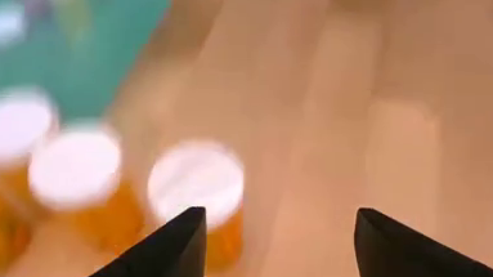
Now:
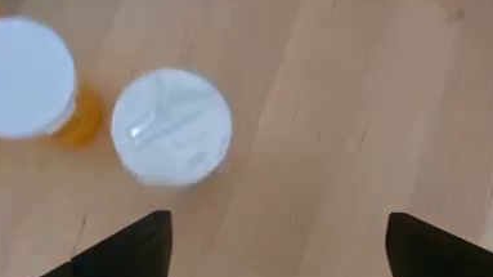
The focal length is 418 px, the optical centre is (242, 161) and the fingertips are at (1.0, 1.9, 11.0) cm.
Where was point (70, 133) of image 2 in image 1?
[115, 221]
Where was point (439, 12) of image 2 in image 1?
[417, 114]
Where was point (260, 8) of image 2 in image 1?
[267, 126]
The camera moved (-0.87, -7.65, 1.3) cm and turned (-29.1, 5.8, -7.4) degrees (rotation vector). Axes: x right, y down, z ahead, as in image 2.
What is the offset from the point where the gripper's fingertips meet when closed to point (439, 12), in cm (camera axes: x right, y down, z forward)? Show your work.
Match in image 1: (417, 114)
Lens distortion: small
With the camera's turn undone = (417, 114) rotated by (29.1, -5.8, 7.4) degrees = (418, -102)
Parallax in y = -102 - 12 = -114 px
Pixels from centre = -102 - 161 = -263 px
Depth = (focal length * move down - pixels from centre * move ahead) / parallax = (418 * (-7.65) - (-263) * 1.3) / (-114) = (-3197.7 - (-341.9)) / (-114) = -2855.8 / (-114) = 25.1 cm
Right of the camera ≈ 12.0 cm
Down from the camera ≈ -9.0 cm
From the fingertips = (right, down, depth) - fingertips = (12.0, -9.0, 25.1) - (1.0, 1.9, 11.0) = (11.0, -10.9, 14.1) cm
Between the fingers? no
